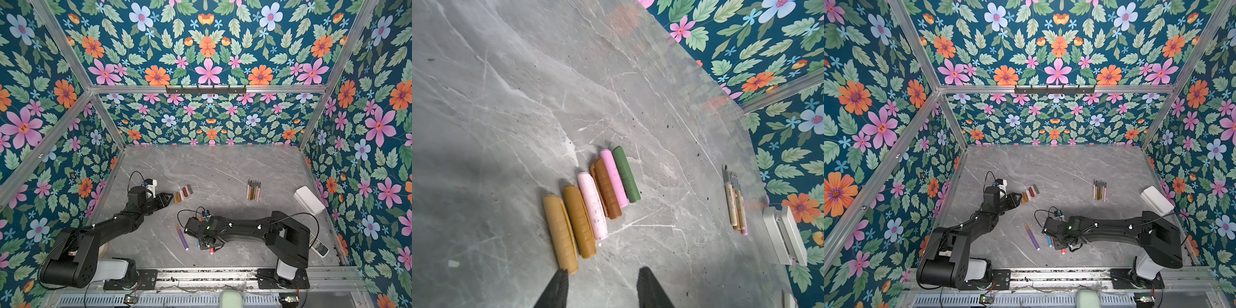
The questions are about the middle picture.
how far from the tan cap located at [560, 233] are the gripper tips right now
6.2cm

